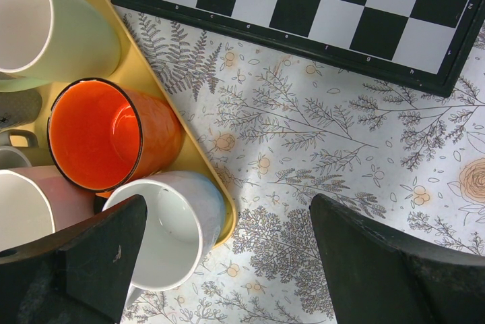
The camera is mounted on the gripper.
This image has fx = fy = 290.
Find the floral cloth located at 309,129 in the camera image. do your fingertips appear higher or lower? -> lower
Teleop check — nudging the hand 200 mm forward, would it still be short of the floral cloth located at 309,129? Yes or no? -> no
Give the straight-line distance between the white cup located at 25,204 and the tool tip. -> 191 mm
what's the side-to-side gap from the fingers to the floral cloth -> right by 76 mm
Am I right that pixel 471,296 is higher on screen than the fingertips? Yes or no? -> no
